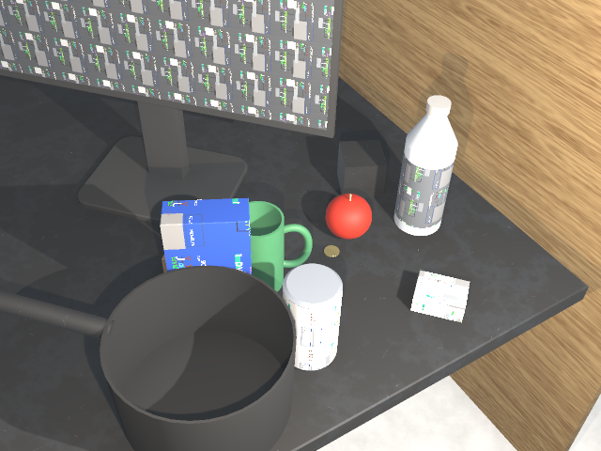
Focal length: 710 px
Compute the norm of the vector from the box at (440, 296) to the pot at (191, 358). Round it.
32 cm

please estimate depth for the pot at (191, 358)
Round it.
85 cm

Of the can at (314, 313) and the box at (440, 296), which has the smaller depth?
the can

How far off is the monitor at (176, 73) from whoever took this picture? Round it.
93 cm

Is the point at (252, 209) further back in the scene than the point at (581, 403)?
nope

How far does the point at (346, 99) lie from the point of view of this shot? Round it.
125 cm

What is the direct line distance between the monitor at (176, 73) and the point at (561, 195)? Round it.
66 cm

